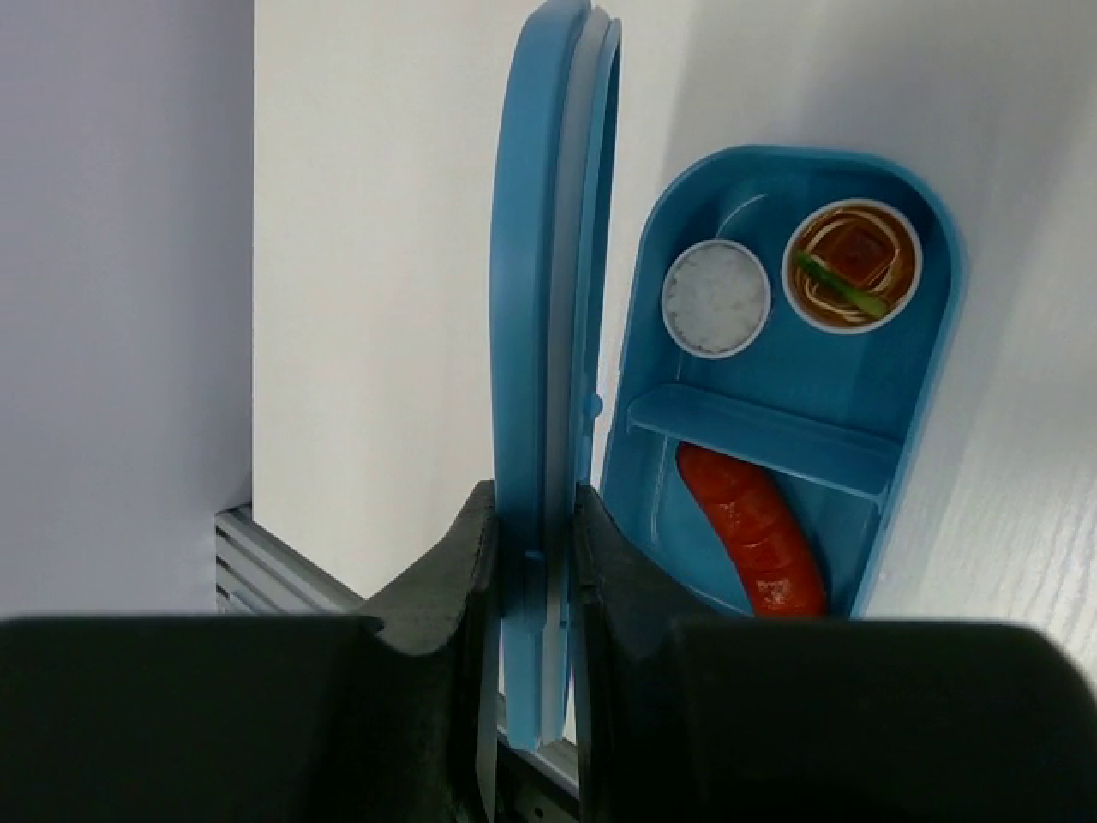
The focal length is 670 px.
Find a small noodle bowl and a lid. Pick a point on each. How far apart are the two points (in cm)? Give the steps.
Small noodle bowl: at (859, 239), depth ≈ 20.7 cm
Lid: at (554, 162), depth ≈ 9.8 cm
Offset in the image plane ≈ 9.7 cm
Depth offset = 20.7 - 9.8 = 10.9 cm
Distance = √(offset in the image plane² + depth offset²) = √(9.7² + 10.9²) = 14.6 cm
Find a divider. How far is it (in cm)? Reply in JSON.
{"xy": [840, 458], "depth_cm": 22.9}
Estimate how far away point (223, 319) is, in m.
0.51
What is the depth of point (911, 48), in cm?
21.3
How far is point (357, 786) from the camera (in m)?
0.05
